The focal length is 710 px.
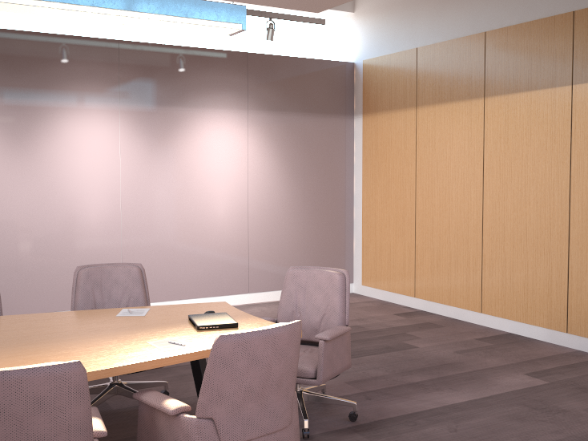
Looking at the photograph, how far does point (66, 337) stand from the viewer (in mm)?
3698

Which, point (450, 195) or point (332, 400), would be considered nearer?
point (332, 400)

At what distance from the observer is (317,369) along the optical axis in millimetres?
4280

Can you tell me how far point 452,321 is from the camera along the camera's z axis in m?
7.65

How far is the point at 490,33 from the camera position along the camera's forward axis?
23.5ft

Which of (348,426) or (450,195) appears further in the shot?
(450,195)

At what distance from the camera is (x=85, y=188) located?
7.65m

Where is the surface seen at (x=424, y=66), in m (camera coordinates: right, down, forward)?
(1.49, -1.75, 8.07)

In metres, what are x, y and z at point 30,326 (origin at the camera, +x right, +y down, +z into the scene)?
(-1.46, 0.59, 3.95)

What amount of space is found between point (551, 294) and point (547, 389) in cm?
158

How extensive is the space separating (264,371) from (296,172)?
6.07 m

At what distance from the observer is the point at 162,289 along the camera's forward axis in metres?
8.15

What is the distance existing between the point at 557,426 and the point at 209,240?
486 centimetres

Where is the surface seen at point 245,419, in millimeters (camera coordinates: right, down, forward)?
(-202, 832, 2983)

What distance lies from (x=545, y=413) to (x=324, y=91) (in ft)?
17.8

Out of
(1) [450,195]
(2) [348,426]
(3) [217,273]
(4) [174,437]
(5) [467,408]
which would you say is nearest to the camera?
(4) [174,437]

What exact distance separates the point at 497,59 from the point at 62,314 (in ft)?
16.2

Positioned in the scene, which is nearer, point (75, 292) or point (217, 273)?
point (75, 292)

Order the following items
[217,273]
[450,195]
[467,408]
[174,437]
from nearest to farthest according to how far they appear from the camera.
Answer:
[174,437], [467,408], [450,195], [217,273]

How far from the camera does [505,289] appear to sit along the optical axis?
280 inches

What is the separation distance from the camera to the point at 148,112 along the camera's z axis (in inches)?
313

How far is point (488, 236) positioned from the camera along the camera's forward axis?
730 centimetres

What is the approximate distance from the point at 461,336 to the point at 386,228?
2172mm
